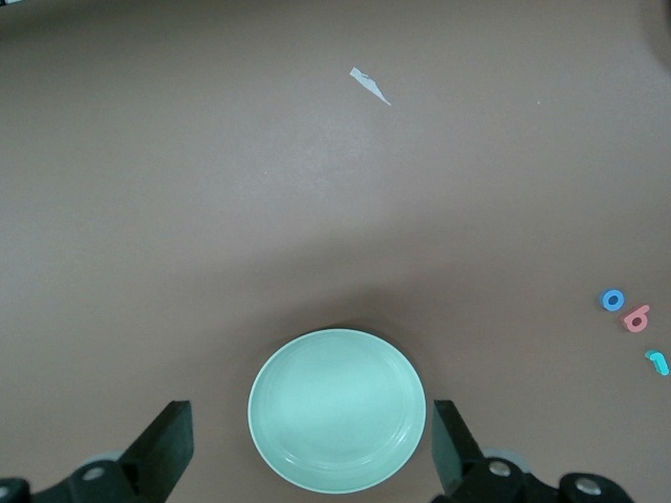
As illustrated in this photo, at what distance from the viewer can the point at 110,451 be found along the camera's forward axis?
0.476 meters

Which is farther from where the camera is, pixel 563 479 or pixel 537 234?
pixel 537 234

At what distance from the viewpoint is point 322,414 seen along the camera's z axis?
471mm

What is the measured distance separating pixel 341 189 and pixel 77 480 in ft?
1.210

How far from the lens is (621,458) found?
0.493 m

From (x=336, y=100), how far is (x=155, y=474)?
0.386m

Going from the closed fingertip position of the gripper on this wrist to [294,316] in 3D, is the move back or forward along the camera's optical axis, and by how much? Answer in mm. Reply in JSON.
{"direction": "forward", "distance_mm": 294}

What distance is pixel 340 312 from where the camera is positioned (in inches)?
18.07

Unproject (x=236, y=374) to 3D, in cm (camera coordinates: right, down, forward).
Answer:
(-11.8, 13.6, 46.6)

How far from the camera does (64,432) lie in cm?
47.1

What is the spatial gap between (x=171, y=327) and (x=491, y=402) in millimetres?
381

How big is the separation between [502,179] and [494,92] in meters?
0.092

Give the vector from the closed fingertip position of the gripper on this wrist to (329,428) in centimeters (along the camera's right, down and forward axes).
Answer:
(0.0, 13.9, 30.9)

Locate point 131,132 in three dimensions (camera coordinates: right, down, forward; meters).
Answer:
(-0.218, -0.130, 0.425)

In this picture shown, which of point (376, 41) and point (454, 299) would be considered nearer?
point (376, 41)

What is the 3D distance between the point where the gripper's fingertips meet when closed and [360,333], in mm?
277

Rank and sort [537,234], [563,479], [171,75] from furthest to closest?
[537,234] > [171,75] > [563,479]

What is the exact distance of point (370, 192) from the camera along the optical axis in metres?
0.441

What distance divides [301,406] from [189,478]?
0.166m

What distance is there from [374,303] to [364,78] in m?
0.243

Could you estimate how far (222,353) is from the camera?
1.517 feet

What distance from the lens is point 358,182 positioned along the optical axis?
17.29 inches

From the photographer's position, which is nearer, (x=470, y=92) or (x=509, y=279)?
(x=470, y=92)

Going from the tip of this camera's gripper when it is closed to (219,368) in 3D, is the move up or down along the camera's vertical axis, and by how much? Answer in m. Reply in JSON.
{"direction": "down", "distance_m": 0.067}

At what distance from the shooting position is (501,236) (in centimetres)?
45.1

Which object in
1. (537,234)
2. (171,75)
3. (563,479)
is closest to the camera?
(563,479)

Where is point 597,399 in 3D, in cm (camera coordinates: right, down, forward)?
(30.9, 17.2, 48.1)
